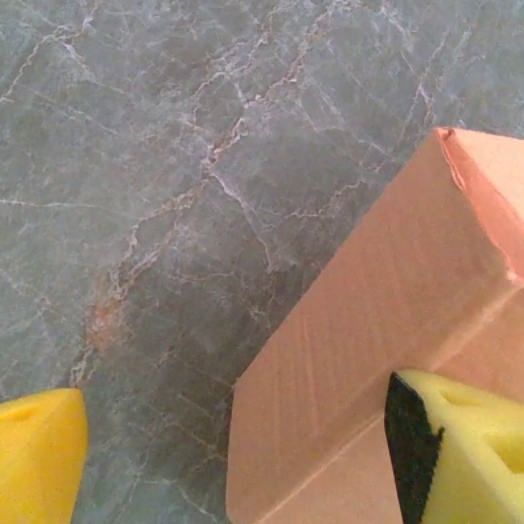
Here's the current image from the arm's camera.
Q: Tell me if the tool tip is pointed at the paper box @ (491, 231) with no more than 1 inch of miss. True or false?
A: False
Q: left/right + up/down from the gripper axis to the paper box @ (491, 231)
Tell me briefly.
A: It's 1.7 inches to the right and 1.1 inches up.
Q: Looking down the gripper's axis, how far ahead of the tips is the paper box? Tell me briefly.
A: I'd say 0.4 inches.
